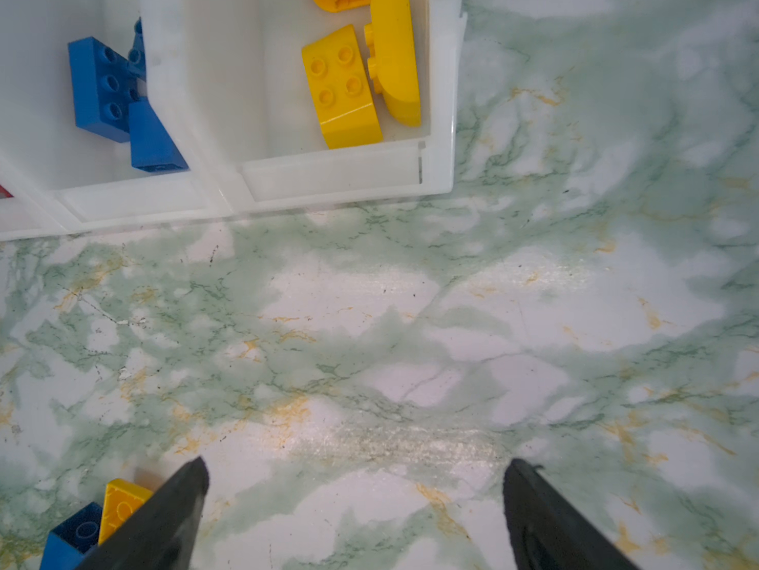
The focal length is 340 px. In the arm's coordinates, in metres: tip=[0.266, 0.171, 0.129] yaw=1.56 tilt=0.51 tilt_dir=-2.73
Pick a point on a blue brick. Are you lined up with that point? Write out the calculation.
Blue brick: at (104, 85)
Spot straight below the gripper: (391, 370)
Offset right in the picture ~ -0.172 m
Offset up in the picture ~ 0.165 m
Picture right, in the arm's axes = (cos(yaw), sin(yaw)) = (cos(1.56), sin(1.56)) = (0.011, 1.000)
Picture up, in the arm's axes = (-sin(yaw), cos(yaw)) = (-1.000, 0.011)
Move = offset right * picture right + offset up * picture up = -0.172 * (0.011, 1.000) + 0.165 * (-1.000, 0.011) = (-0.167, -0.170) m
Goal = tip + move = (0.266, 0.171) + (-0.167, -0.170) = (0.099, 0.001) m
Length of the move = sqrt((-0.167)**2 + (-0.170)**2) = 0.238 m
Lined up (within 0.02 m)? 0.238 >= 0.02, so no
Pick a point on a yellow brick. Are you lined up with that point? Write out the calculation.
Yellow brick: at (333, 59)
Spot straight below the gripper: (391, 370)
Offset right in the picture ~ -0.029 m
Offset up in the picture ~ 0.166 m
Picture right, in the arm's axes = (cos(yaw), sin(yaw)) = (cos(1.56), sin(1.56)) = (0.011, 1.000)
Picture up, in the arm's axes = (-sin(yaw), cos(yaw)) = (-1.000, 0.011)
Move = offset right * picture right + offset up * picture up = -0.029 * (0.011, 1.000) + 0.166 * (-1.000, 0.011) = (-0.166, -0.027) m
Goal = tip + move = (0.266, 0.171) + (-0.166, -0.027) = (0.100, 0.144) m
Length of the move = sqrt((-0.166)**2 + (-0.027)**2) = 0.168 m
Lined up (within 0.02 m)? 0.168 >= 0.02, so no
